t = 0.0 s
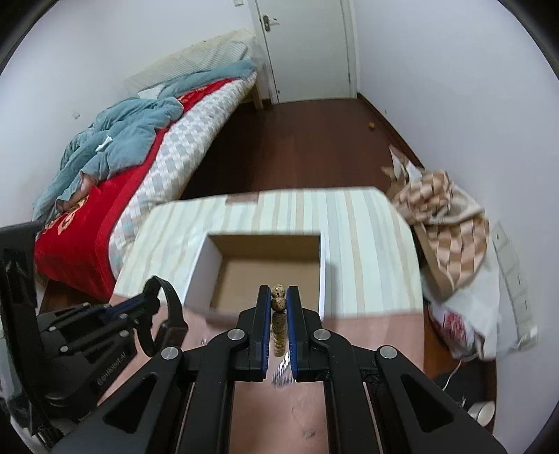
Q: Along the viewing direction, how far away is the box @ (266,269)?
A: 337 millimeters
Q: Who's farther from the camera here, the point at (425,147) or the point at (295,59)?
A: The point at (295,59)
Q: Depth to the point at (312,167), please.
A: 1189 millimeters
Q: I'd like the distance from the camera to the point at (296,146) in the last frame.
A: 1361 millimeters
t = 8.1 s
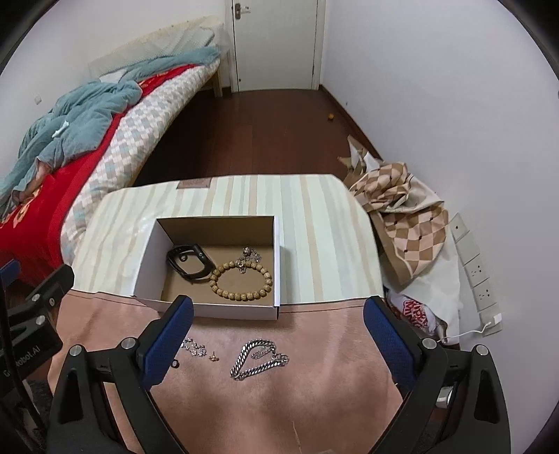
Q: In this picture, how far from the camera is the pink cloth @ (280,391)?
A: 212 millimeters
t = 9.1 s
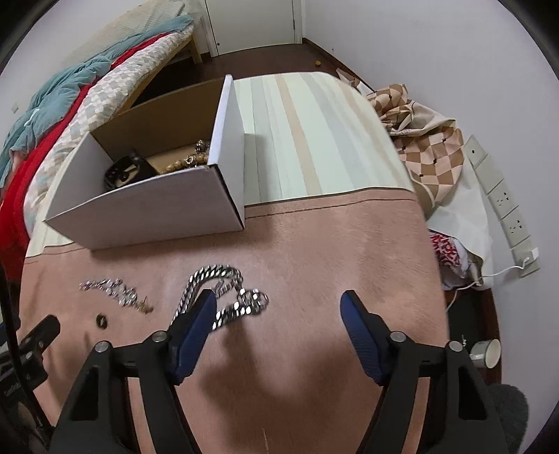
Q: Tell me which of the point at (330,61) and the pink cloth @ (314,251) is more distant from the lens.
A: The point at (330,61)
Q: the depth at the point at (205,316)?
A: 95 millimeters
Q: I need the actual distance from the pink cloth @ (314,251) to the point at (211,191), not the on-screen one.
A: 78 millimeters
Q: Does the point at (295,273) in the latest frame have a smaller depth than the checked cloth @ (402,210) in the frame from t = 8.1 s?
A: Yes
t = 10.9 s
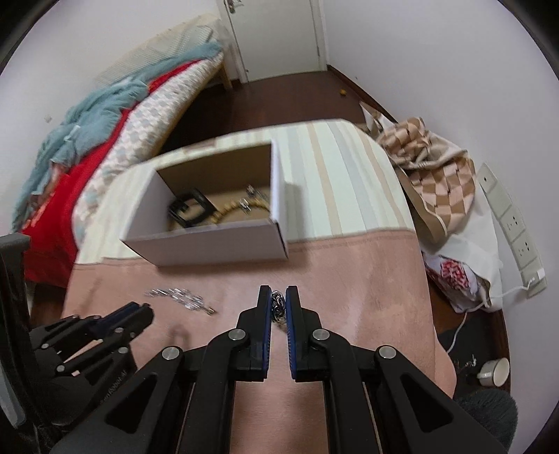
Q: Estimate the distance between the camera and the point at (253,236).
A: 189 millimeters
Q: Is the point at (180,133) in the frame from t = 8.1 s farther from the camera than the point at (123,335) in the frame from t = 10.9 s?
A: Yes
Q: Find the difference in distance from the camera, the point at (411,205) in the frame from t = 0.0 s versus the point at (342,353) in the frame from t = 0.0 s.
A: 520 millimeters
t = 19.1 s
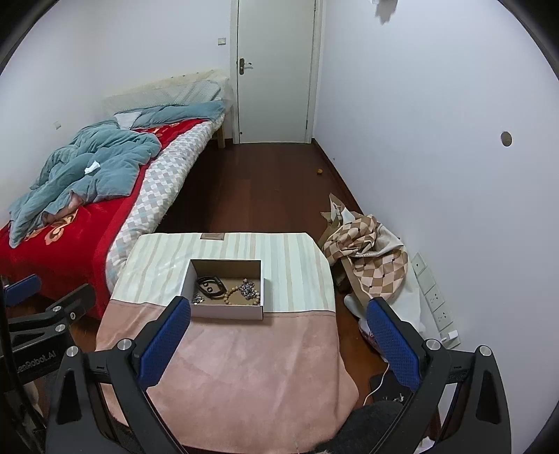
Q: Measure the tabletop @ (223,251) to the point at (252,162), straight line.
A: 1556 millimeters
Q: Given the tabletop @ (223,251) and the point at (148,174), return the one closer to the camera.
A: The tabletop @ (223,251)
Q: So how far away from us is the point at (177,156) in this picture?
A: 1008 millimeters
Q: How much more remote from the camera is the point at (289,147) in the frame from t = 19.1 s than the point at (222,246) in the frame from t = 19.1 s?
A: 1681 millimeters
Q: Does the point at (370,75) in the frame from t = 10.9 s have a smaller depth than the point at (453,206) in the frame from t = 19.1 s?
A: No
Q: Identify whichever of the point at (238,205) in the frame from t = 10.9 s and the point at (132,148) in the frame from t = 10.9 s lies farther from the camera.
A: The point at (132,148) in the frame from t = 10.9 s
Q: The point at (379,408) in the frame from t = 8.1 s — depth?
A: 192 millimeters
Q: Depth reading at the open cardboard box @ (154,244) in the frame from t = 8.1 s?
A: 262 millimeters
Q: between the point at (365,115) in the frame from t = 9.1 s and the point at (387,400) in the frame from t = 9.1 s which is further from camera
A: The point at (365,115) in the frame from t = 9.1 s
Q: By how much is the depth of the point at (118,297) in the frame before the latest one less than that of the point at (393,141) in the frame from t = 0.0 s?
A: 1027 millimeters
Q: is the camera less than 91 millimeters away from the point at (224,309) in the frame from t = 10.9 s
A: No
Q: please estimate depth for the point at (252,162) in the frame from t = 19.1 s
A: 1945 millimeters
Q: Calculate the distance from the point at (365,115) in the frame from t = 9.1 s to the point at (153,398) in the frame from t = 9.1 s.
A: 293 millimeters
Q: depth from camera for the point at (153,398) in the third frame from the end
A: 42 millimeters
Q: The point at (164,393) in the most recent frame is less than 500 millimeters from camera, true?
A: Yes
